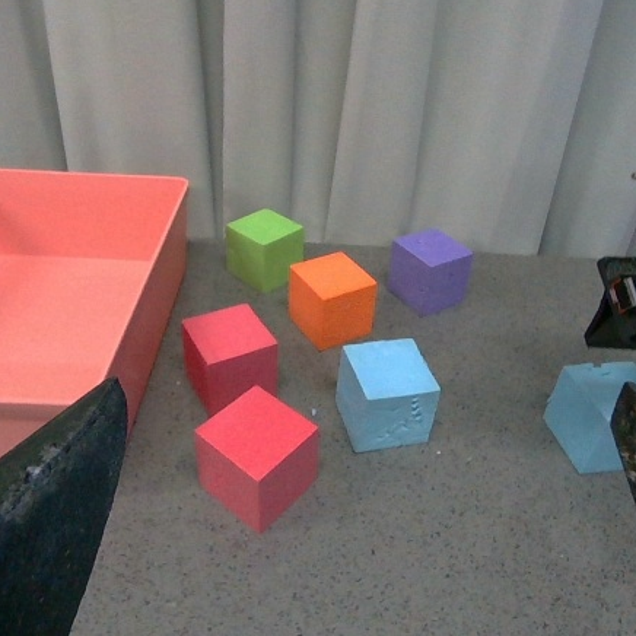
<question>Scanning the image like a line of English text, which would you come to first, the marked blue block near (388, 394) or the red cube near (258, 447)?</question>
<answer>the red cube</answer>
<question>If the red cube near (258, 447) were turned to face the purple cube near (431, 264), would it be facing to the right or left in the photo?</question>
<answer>right</answer>
